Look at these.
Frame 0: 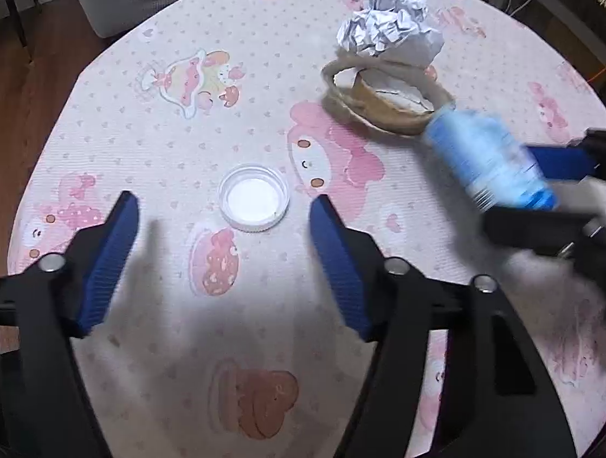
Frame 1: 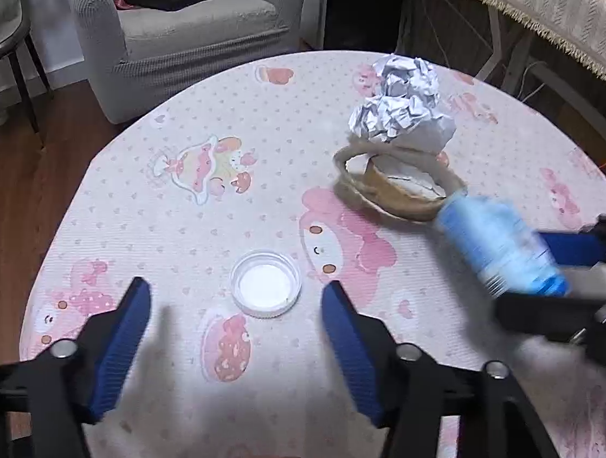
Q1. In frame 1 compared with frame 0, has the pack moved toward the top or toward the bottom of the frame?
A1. Toward the bottom.

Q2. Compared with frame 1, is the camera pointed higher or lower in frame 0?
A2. Lower.

